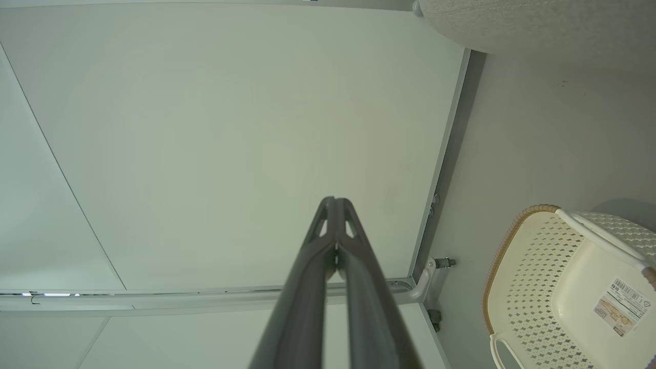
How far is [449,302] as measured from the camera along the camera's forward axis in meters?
0.884

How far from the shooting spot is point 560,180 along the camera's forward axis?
477 mm

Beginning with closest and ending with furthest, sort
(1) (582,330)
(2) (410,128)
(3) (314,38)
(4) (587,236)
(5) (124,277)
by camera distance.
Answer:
(4) (587,236) → (1) (582,330) → (3) (314,38) → (2) (410,128) → (5) (124,277)

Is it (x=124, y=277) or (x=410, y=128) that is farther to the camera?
(x=124, y=277)

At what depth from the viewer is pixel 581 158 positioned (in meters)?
0.435

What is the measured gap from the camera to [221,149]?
28.92 inches

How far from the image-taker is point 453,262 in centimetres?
83.3

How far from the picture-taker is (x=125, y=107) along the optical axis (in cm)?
65.8

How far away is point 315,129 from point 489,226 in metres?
0.555

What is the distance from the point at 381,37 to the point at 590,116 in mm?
458

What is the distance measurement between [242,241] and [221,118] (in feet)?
1.450

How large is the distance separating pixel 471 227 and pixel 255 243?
0.723m

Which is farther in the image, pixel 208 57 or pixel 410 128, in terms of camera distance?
pixel 410 128

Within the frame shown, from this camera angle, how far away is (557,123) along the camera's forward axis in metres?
0.479

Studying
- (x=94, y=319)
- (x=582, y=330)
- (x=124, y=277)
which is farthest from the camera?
(x=124, y=277)

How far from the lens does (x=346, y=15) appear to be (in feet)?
1.960

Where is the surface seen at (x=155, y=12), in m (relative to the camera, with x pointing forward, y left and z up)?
(0.566, 0.403, 0.402)

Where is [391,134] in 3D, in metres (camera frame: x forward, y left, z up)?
(0.748, -0.191, 0.148)

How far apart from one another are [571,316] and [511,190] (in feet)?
0.919

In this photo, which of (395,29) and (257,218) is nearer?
(395,29)

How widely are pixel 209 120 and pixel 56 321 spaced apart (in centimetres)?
93.4

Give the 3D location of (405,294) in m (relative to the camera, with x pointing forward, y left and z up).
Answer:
(0.937, -0.292, -0.415)

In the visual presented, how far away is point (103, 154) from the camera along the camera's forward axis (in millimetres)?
716
